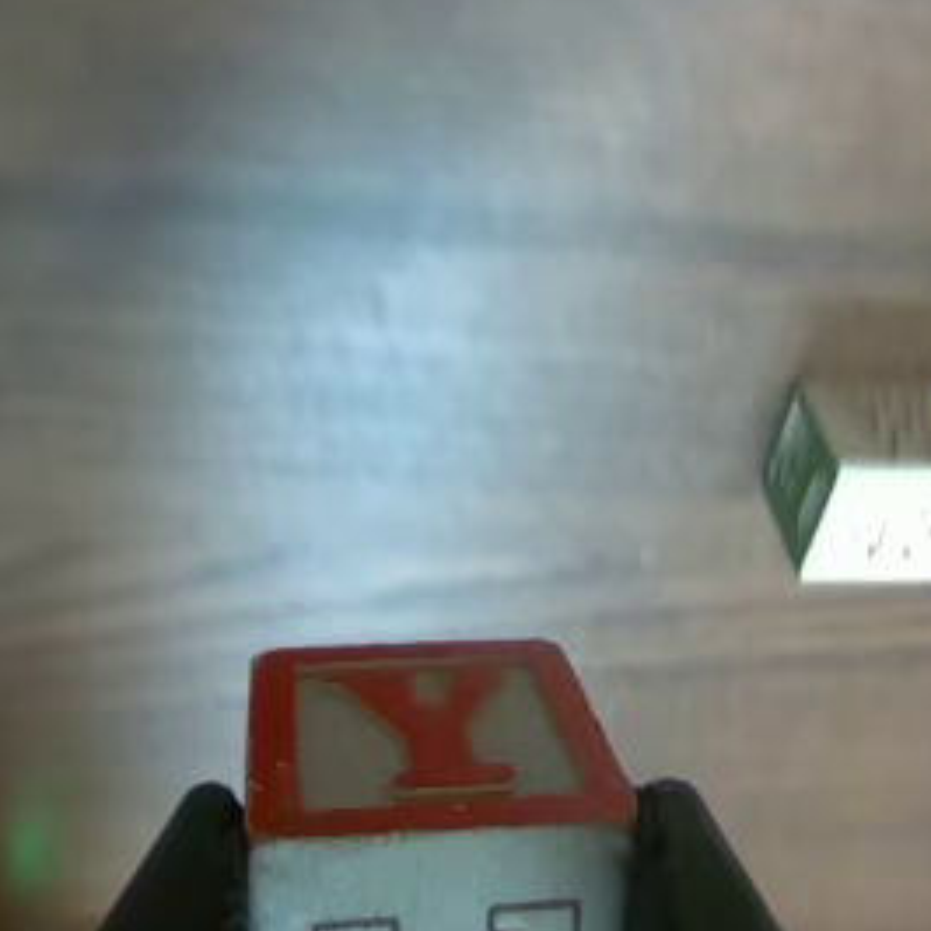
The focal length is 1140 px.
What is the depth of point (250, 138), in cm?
19.0
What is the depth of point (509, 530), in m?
0.257
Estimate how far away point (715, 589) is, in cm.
27.3
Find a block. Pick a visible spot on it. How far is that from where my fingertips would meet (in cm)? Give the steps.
Where the fingertips would meet: pixel (410, 850), depth ~ 9.5 cm
Block: pixel (435, 782), depth ~ 9.0 cm
Forward = object depth - fingertip depth = 9.0 - 9.5 = -0.5 cm
Right of the fingertips ~ 0.2 cm
Down from the fingertips ~ -0.7 cm
Straight-line distance = sqrt(forward**2 + right**2 + down**2) = sqrt((-0.5)**2 + 0.2**2 + (-0.7)**2) = 0.9 cm
